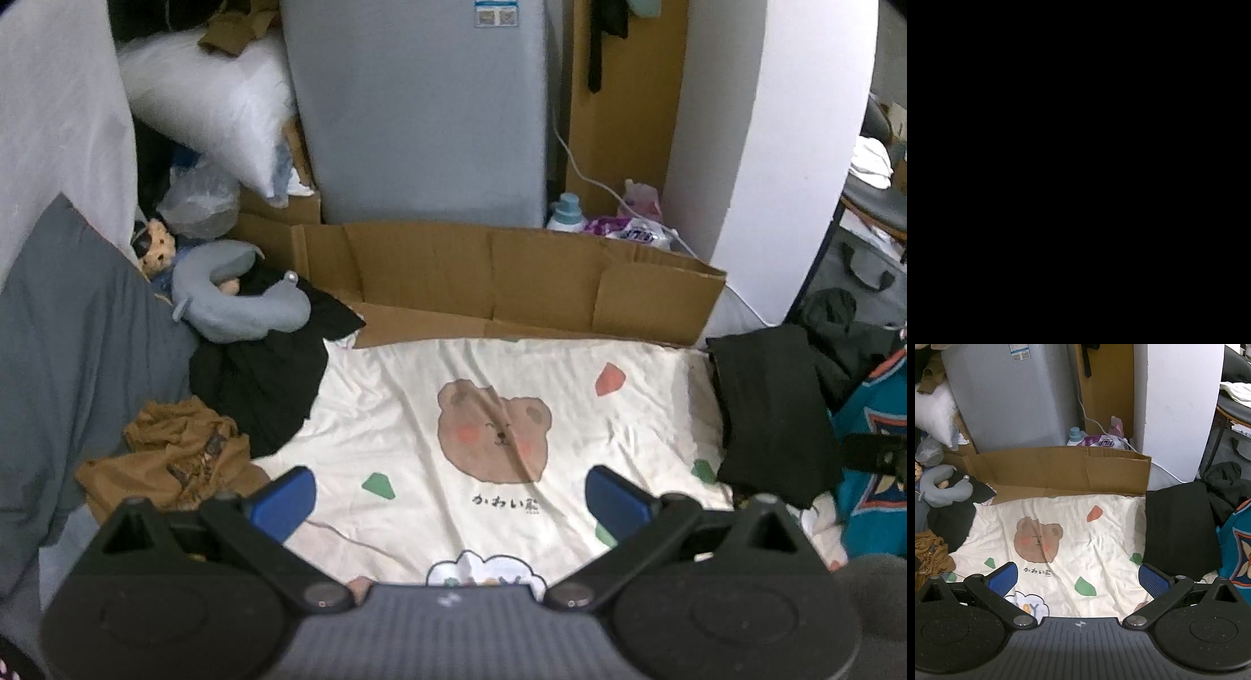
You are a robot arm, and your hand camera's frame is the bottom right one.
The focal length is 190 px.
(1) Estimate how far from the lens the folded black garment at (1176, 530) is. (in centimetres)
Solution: Somewhere near 58.2 centimetres.
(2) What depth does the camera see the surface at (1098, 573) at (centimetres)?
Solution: I'd estimate 60.9 centimetres.
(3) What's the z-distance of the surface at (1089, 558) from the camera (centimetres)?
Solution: 64.9 centimetres or so.
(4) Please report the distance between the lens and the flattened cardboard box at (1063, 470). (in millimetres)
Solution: Close to 796 millimetres.
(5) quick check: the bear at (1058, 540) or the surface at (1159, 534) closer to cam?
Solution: The surface at (1159, 534), I think.
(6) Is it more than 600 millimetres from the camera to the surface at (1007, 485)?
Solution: Yes.
